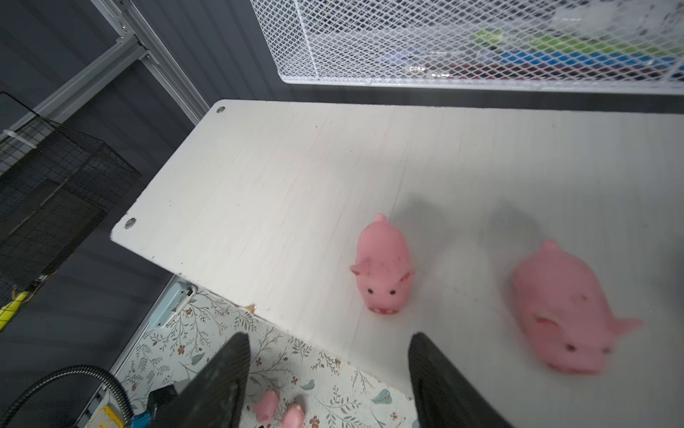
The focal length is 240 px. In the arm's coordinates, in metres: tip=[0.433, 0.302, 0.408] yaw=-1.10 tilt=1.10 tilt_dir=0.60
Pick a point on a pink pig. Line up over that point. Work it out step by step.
Pink pig: pixel (571, 326)
Going straight down, the gripper lands at: (349, 358)
Gap right in the image ≈ 0.093 m
Gap up in the image ≈ 0.004 m
Image right, in the arm's axes = (cos(yaw), sin(yaw)) = (cos(-1.10), sin(-1.10)) = (0.454, -0.891)
Image up, in the arm's axes = (-sin(yaw), cos(yaw)) = (0.891, 0.454)
Move = gap right × image right + gap up × image up = 0.093 × (0.454, -0.891) + 0.004 × (0.891, 0.454) = (0.046, -0.081) m
New position = tip + move = (0.433, 0.302) + (0.046, -0.081) = (0.479, 0.221) m
Length of the move = √(0.046² + (-0.081)²) = 0.093 m
Lined up before moving (within 0.02 m)? 0.093 ≥ 0.02, so no
